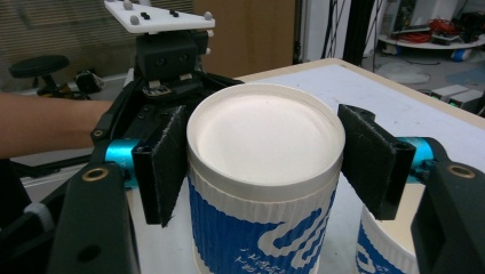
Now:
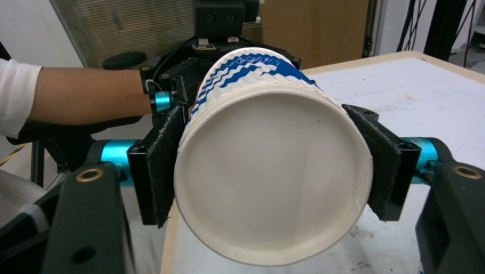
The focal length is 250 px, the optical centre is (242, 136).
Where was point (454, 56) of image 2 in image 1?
[365, 60]
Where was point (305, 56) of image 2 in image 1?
[242, 62]
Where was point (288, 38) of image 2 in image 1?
[224, 42]
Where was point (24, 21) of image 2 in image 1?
out of view
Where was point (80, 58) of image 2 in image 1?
out of view
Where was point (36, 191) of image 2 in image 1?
out of view
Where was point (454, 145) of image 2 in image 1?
hidden
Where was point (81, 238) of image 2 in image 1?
on the gripper
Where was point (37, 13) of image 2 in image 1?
out of view
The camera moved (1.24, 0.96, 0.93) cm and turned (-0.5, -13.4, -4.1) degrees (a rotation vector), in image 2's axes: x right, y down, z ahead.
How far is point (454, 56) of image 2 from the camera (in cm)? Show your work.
Match in image 1: (365, 60)
Lens distortion: small
Without the rotation = (365, 60) rotated by (0.5, 13.4, 4.1) degrees = (456, 57)
Disparity in x = 456 - 454 = 2 px, too small to triangulate
Depth by eye ~ 209.2 cm
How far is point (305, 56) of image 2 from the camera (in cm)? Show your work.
Match in image 1: (242, 62)
Lens distortion: small
Without the rotation = (242, 62) rotated by (0.5, 13.4, 4.1) degrees = (307, 60)
Disparity in y = 60 - 56 = 4 px, too small to triangulate
Depth by eye ~ 187.5 cm
